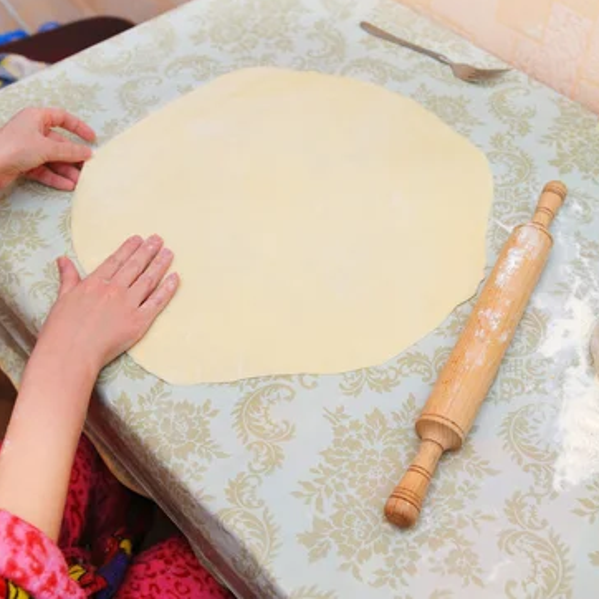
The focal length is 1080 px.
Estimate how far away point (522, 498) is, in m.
1.057
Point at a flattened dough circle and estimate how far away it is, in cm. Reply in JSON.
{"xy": [290, 224], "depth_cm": 129.6}
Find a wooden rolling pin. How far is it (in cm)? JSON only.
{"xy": [475, 353], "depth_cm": 111.0}
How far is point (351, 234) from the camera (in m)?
1.287
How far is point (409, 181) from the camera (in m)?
1.349
